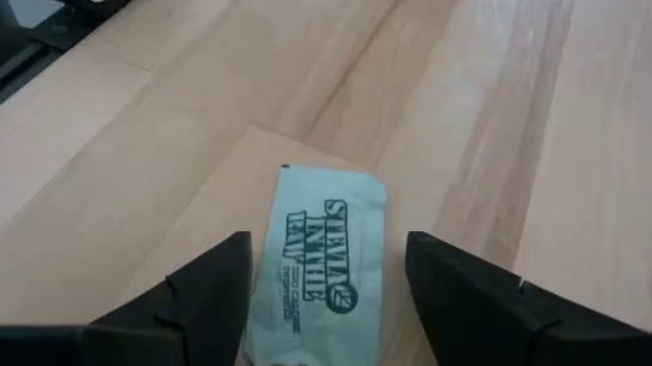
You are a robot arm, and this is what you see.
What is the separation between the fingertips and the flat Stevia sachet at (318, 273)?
Estimated at 0.7 cm.
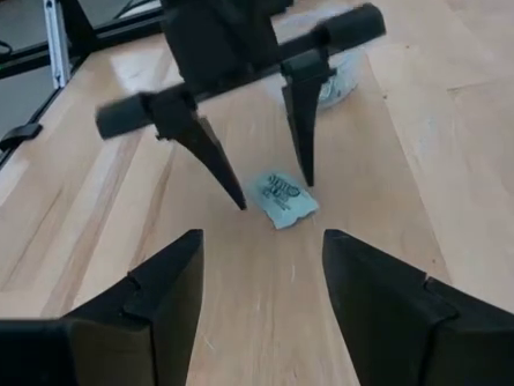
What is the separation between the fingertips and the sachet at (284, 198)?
Estimated at 16.6 cm.
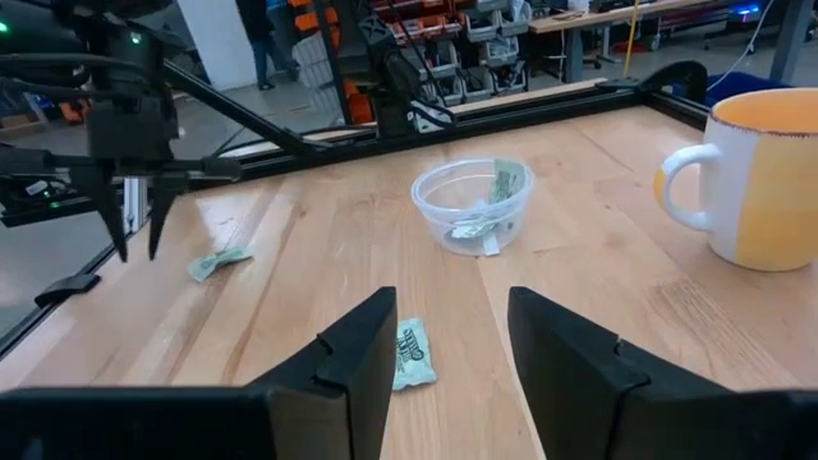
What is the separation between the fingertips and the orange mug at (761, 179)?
Estimated at 24.5 cm.
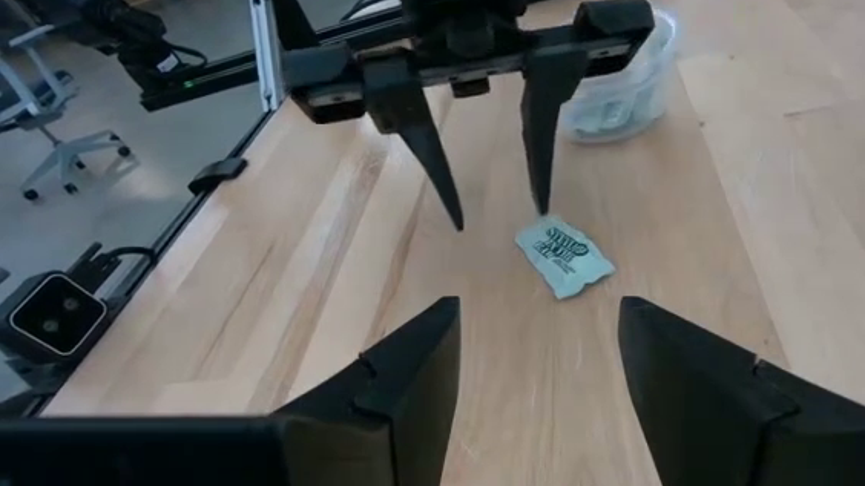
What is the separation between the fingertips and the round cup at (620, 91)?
Estimated at 23.6 cm.
